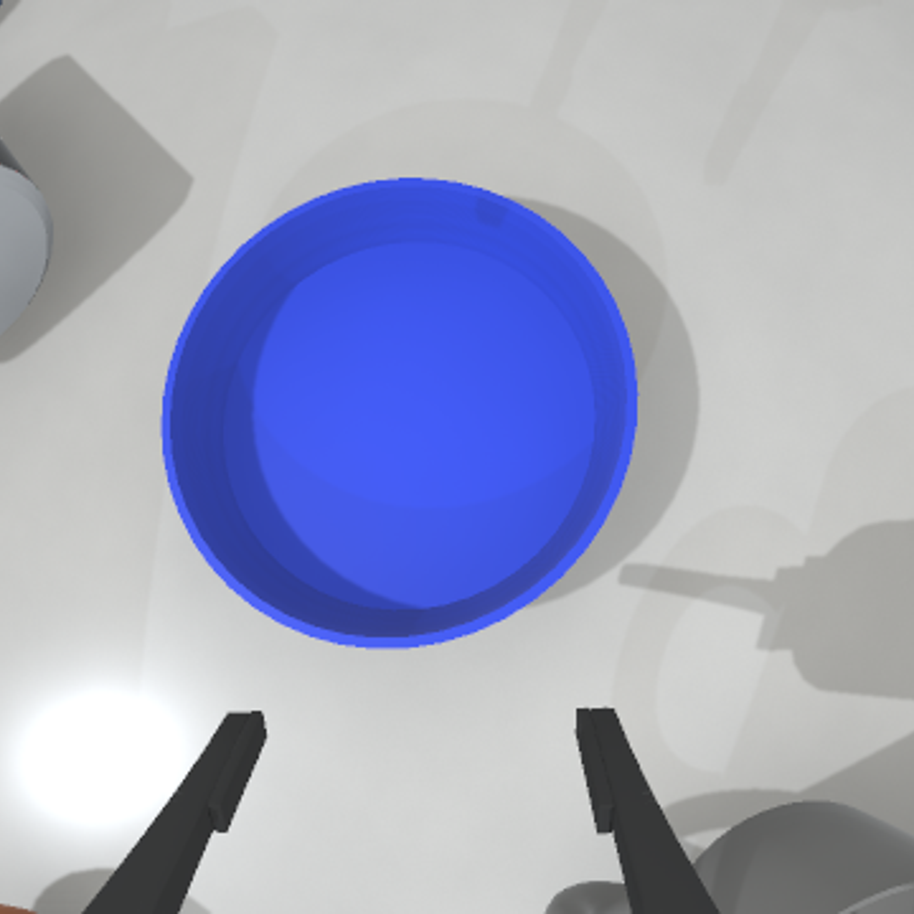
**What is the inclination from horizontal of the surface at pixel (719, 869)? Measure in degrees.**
87

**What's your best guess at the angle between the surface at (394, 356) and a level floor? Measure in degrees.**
0

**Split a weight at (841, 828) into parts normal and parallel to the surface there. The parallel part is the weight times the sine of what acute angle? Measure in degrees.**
88

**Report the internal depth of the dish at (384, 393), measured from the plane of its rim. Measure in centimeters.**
2.0

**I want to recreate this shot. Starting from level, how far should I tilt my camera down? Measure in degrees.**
77

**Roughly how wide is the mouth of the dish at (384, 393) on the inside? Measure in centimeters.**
11.0

